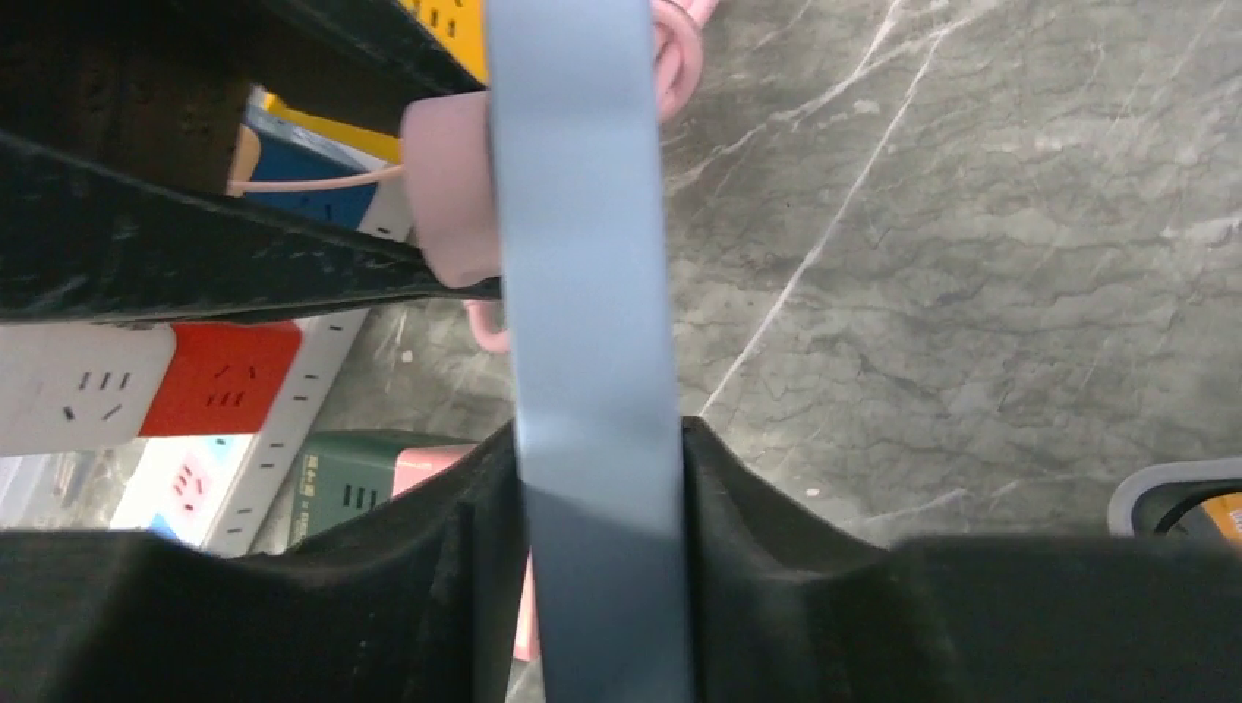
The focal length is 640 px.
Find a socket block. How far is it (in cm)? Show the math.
Pixel: (586, 292)
Edge pixels: (514, 356), (671, 345)
Span in pixels = √((671 − 514)² + (356 − 345)²) = 157 px
Actual span ≈ 2.6 cm
Distance from the camera = focal length × actual span / span in pixels = 640 × 2.6 / 157 = 10.6 cm
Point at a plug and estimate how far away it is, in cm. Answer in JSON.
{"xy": [448, 189], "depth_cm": 10.9}
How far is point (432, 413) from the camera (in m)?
0.302
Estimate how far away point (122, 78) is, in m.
0.103
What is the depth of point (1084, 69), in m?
0.195
